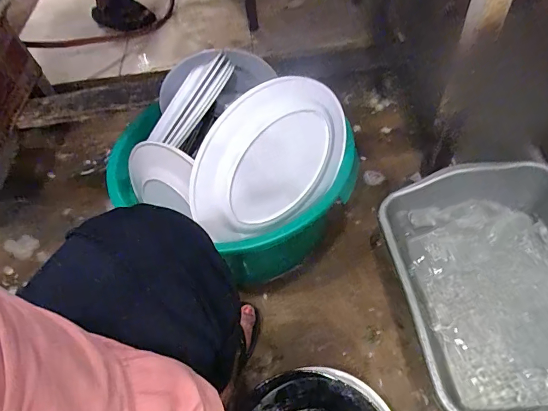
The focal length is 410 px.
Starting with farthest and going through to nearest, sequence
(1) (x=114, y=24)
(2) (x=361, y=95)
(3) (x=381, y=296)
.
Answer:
(1) (x=114, y=24) → (2) (x=361, y=95) → (3) (x=381, y=296)

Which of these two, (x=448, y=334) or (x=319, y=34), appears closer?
(x=448, y=334)

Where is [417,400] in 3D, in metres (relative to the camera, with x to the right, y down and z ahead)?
(0.224, 0.304, 0.634)

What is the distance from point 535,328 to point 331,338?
317 millimetres

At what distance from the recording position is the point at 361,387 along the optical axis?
60.3cm

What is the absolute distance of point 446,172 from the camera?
2.323 ft

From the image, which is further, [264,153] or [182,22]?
[182,22]

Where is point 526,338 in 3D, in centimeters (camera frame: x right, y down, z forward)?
(38.9, 20.4, 62.5)

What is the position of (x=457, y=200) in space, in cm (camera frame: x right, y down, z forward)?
(33.6, -0.9, 74.3)

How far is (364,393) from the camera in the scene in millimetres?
588

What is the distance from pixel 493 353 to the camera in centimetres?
63.2

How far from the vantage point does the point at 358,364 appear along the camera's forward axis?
0.678m

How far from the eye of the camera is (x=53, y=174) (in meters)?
1.035

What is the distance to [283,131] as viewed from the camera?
603 millimetres

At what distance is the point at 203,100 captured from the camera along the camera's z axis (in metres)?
0.624

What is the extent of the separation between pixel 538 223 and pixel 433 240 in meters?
0.179

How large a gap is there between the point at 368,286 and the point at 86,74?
1092 millimetres

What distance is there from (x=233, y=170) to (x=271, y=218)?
0.099 metres

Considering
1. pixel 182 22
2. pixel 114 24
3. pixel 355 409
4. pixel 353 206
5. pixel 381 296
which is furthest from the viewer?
pixel 114 24

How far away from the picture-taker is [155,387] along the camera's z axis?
10.89 inches

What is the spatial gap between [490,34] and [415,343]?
497mm

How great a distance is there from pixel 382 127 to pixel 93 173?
739mm

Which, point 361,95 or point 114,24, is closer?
point 361,95
